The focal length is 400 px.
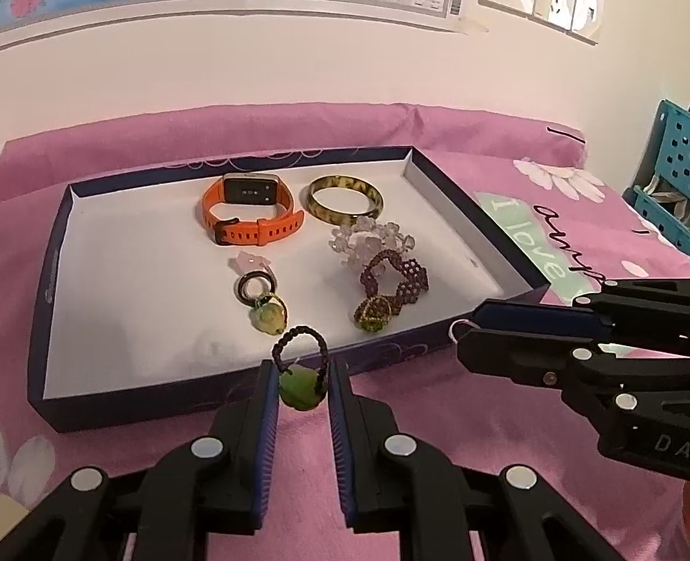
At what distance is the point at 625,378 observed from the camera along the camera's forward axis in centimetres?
9.7

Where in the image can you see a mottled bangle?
[345,201]

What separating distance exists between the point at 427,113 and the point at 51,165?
0.393 meters

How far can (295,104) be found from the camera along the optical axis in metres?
0.362

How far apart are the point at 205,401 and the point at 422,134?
1.196 feet

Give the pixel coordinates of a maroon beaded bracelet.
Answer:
(394, 283)

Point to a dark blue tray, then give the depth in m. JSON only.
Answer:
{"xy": [58, 267], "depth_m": 0.197}

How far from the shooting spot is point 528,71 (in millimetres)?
437

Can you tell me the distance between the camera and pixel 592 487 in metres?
0.166

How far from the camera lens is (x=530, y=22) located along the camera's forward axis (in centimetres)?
38.5

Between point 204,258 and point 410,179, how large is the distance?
204 millimetres

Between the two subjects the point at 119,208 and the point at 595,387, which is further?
the point at 119,208

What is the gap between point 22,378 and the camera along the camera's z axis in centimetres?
15.5

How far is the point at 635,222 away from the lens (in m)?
0.400

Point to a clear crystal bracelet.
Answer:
[371,241]

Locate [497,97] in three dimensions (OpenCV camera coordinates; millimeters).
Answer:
(203, -232, 450)

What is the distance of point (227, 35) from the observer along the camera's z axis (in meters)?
0.295

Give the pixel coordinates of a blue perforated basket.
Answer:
(678, 183)

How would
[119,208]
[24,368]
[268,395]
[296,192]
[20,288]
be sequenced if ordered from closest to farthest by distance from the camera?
1. [268,395]
2. [24,368]
3. [20,288]
4. [119,208]
5. [296,192]

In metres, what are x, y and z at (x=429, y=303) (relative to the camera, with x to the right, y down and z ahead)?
(0.054, 0.014, 0.249)

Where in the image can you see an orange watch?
[252, 217]

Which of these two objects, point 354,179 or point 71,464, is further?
point 354,179

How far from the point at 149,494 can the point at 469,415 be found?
0.172 metres
